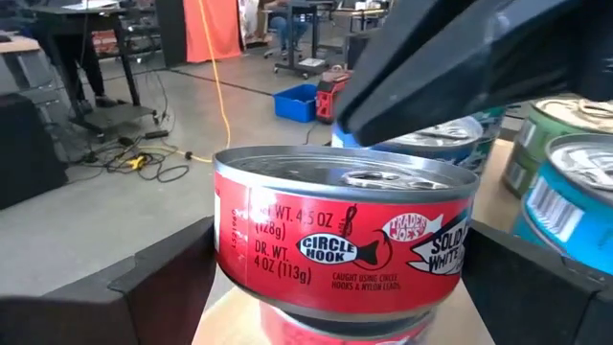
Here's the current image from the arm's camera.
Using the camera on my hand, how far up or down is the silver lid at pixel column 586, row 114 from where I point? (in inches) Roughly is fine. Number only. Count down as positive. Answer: -1
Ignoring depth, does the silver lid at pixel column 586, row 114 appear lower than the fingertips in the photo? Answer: No.
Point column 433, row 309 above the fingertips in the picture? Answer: No.
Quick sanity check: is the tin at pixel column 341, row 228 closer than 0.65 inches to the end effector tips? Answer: No.
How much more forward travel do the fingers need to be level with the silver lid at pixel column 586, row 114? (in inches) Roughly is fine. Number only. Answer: 4
